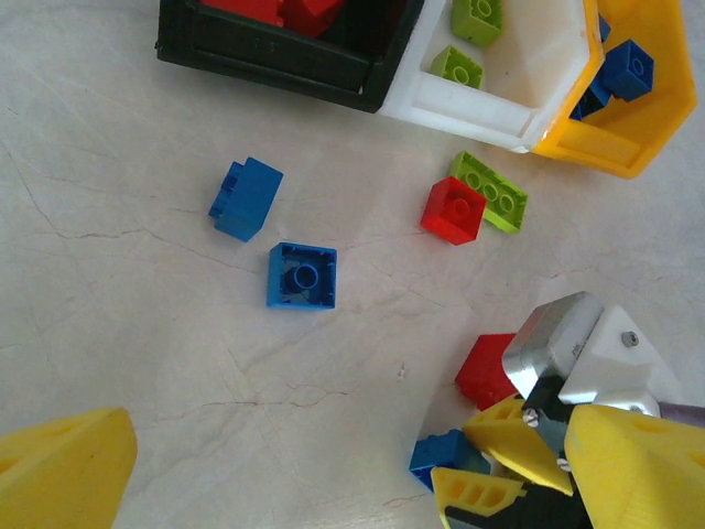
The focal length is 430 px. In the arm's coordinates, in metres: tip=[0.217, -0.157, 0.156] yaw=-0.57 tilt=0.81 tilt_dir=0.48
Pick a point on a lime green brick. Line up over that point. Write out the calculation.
Lime green brick: pixel (505, 197)
Spot straight below the gripper: (217, 394)
Gap right in the image ≈ 0.190 m
Gap up in the image ≈ 0.129 m
Image right, in the arm's axes = (cos(yaw), sin(yaw)) = (cos(-0.57), sin(-0.57)) = (0.842, -0.540)
Image up, in the arm's axes = (-sin(yaw), cos(yaw)) = (0.540, 0.842)
Move = gap right * image right + gap up * image up = 0.190 * (0.842, -0.540) + 0.129 * (0.540, 0.842) = (0.230, 0.006) m
New position = tip + move = (0.217, -0.157) + (0.230, 0.006) = (0.447, -0.151) m
Length of the move = sqrt(0.230^2 + 0.006^2) = 0.230 m
Lined up before the move (within 0.02 m)? 0.230 >= 0.02, so no
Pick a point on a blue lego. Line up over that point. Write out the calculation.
Blue lego: pixel (240, 206)
Spot straight below the gripper: (217, 394)
Gap right in the image ≈ 0.000 m
Gap up in the image ≈ 0.087 m
Image right, in the arm's axes = (cos(yaw), sin(yaw)) = (cos(-0.57), sin(-0.57)) = (0.842, -0.540)
Image up, in the arm's axes = (-sin(yaw), cos(yaw)) = (0.540, 0.842)
Move = gap right * image right + gap up * image up = 0.000 * (0.842, -0.540) + 0.087 * (0.540, 0.842) = (0.047, 0.073) m
New position = tip + move = (0.217, -0.157) + (0.047, 0.073) = (0.264, -0.084) m
Length of the move = sqrt(0.047^2 + 0.073^2) = 0.087 m
Lined up before the move (within 0.02 m)? 0.087 >= 0.02, so no
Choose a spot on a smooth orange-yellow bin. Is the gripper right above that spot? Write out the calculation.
Smooth orange-yellow bin: pixel (618, 140)
Spot straight below the gripper: (217, 394)
Gap right in the image ≈ 0.274 m
Gap up in the image ≈ 0.176 m
Image right, in the arm's axes = (cos(yaw), sin(yaw)) = (cos(-0.57), sin(-0.57)) = (0.842, -0.540)
Image up, in the arm's axes = (-sin(yaw), cos(yaw)) = (0.540, 0.842)
Move = gap right * image right + gap up * image up = 0.274 * (0.842, -0.540) + 0.176 * (0.540, 0.842) = (0.326, 0.000) m
New position = tip + move = (0.217, -0.157) + (0.326, 0.000) = (0.543, -0.157) m
Length of the move = sqrt(0.326^2 + 0.000^2) = 0.326 m
Lined up (within 0.02 m)? 0.326 >= 0.02, so no
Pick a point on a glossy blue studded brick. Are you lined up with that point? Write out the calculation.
Glossy blue studded brick: pixel (628, 68)
Spot straight below the gripper: (217, 394)
Gap right in the image ≈ 0.272 m
Gap up in the image ≈ 0.226 m
Image right, in the arm's axes = (cos(yaw), sin(yaw)) = (cos(-0.57), sin(-0.57)) = (0.842, -0.540)
Image up, in the arm's axes = (-sin(yaw), cos(yaw)) = (0.540, 0.842)
Move = gap right * image right + gap up * image up = 0.272 * (0.842, -0.540) + 0.226 * (0.540, 0.842) = (0.351, 0.043) m
New position = tip + move = (0.217, -0.157) + (0.351, 0.043) = (0.568, -0.114) m
Length of the move = sqrt(0.351^2 + 0.043^2) = 0.354 m
Lined up (within 0.02 m)? 0.354 >= 0.02, so no
